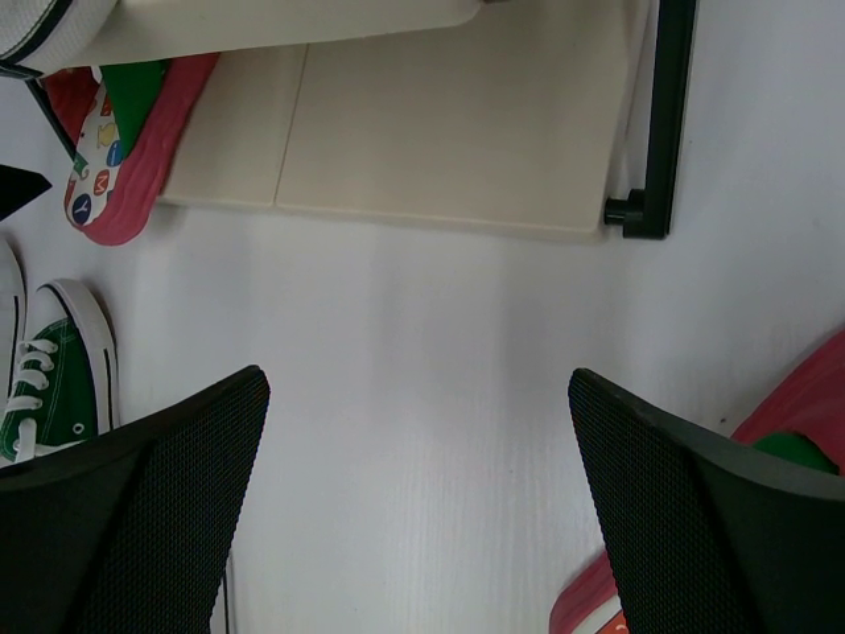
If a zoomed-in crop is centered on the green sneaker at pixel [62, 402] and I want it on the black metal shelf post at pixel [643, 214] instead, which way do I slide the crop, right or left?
right

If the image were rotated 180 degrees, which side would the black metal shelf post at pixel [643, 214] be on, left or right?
left

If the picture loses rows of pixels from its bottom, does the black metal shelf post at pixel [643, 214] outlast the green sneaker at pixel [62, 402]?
yes

